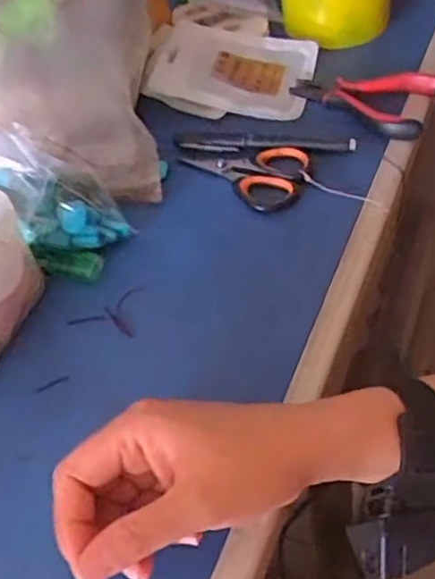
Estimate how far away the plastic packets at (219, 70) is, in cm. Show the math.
Opposite edges: (145, 73), (305, 100)
True span ≈ 14.2 cm
Span in pixels = sqrt((305 - 145)^2 + (100 - 73)^2) = 162 px
Focal length ≈ 660 px
Depth = focal length * true span / span in pixels = 660 * 14.2 / 162 = 57.9 cm
